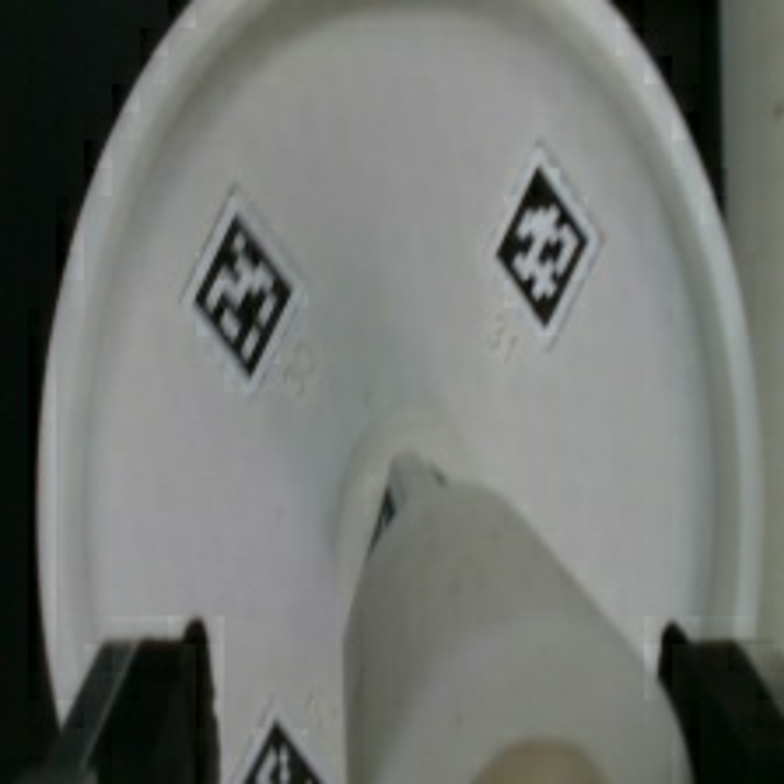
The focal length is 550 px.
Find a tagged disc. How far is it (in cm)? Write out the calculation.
Pixel: (386, 281)
Opposite edges: (47, 392), (750, 392)
Apparent size = 750 - 47 = 703 px
Real size: about 19.5 cm
Distance = focal length * real size / apparent size = 550 * 19.5 / 703 = 15.3 cm
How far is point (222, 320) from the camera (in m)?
0.16
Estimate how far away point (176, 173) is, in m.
0.15
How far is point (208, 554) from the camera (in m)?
0.16
